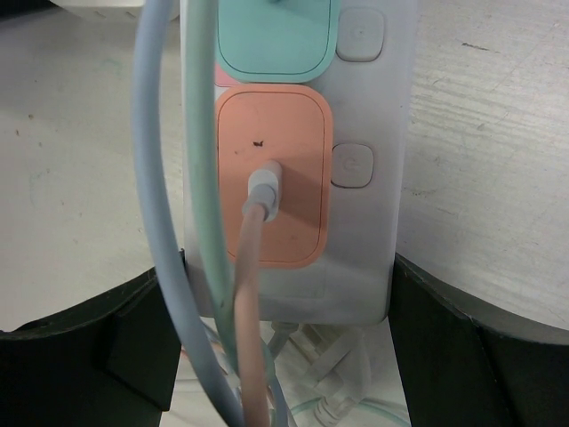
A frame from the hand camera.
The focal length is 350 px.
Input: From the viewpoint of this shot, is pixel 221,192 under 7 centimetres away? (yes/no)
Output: no
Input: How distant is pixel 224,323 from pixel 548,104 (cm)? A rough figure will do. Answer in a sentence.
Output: Between pixel 548,104 and pixel 224,323, the distance is 14 centimetres.
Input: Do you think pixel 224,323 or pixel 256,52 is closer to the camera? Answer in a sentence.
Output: The nearer to the camera, of pixel 224,323 and pixel 256,52, is pixel 224,323.
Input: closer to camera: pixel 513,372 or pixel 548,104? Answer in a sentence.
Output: Pixel 513,372 and pixel 548,104 differ in depth, and the closer of them is pixel 513,372.
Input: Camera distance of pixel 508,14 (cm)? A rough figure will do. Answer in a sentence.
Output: The image puts pixel 508,14 at a depth of 12 centimetres.
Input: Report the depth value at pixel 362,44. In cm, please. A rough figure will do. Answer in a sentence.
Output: Along the camera's viewing axis, pixel 362,44 is 11 centimetres out.
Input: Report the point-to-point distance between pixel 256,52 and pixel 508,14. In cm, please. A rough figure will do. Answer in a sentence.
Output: The Euclidean distance from pixel 256,52 to pixel 508,14 measures 9 centimetres.
